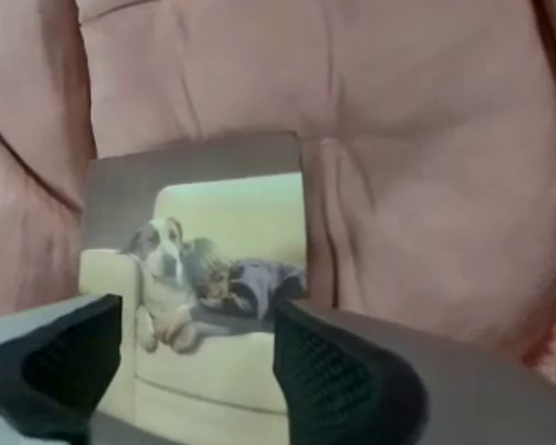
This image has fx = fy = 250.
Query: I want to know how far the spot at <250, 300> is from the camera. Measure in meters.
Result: roughly 0.14 m
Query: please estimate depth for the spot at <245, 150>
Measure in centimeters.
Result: roughly 15 cm
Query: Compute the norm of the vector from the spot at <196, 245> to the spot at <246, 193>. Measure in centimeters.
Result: roughly 4 cm
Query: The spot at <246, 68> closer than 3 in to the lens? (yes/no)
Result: no
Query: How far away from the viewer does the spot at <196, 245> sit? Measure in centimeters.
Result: roughly 15 cm
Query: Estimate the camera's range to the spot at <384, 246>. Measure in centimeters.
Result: roughly 15 cm
